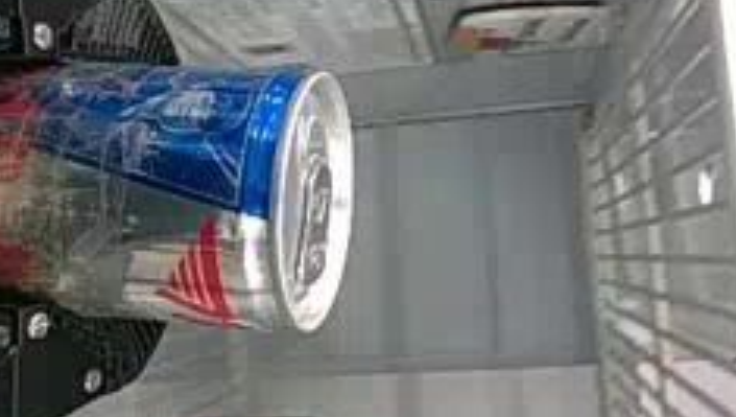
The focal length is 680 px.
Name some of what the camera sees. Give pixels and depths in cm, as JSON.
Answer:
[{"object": "can", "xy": [176, 192], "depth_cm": 12.7}]

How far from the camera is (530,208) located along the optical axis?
0.517 meters

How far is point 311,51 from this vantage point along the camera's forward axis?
0.346 m

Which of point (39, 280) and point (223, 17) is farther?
point (223, 17)

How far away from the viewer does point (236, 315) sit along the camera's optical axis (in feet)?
0.440

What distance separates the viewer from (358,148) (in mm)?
543

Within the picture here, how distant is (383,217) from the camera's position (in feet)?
1.772

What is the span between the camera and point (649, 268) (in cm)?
32.5

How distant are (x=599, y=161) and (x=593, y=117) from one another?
3.5 cm

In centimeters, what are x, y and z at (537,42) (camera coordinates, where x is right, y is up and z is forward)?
(8.4, 8.3, 33.1)

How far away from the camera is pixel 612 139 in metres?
0.402

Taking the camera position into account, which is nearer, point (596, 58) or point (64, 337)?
point (64, 337)

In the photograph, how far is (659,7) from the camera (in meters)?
0.264

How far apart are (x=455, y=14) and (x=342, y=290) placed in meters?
0.292

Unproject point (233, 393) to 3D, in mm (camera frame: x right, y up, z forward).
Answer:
(-102, -140, 527)

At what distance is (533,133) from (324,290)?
0.396 metres

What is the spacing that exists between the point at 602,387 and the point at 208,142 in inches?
16.83

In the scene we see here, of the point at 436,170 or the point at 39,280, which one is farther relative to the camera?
the point at 436,170
